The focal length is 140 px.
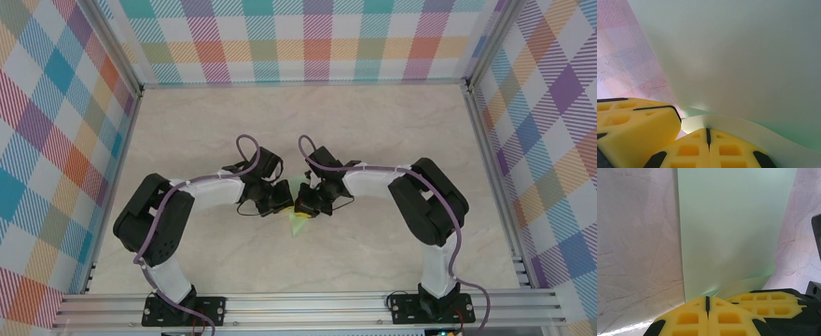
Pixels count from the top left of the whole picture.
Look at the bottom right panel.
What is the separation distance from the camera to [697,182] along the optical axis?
7.1 cm

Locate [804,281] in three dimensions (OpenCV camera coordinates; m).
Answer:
(0.152, 0.045, 0.212)

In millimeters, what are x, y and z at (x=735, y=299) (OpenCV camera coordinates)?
(24, 40, 115)

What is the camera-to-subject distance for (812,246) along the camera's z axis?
17.9 centimetres

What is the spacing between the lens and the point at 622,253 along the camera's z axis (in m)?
0.065

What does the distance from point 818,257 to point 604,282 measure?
0.855 feet

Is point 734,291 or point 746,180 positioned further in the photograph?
point 734,291

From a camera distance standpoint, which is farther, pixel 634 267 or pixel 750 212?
pixel 750 212

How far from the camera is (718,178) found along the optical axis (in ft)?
0.249

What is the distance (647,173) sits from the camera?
0.058m

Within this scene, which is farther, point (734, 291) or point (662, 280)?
point (734, 291)

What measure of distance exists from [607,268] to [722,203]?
0.070 m

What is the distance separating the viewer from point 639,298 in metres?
0.078

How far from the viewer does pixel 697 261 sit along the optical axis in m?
0.090

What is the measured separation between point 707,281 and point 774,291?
0.061 meters

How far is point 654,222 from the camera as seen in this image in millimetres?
67
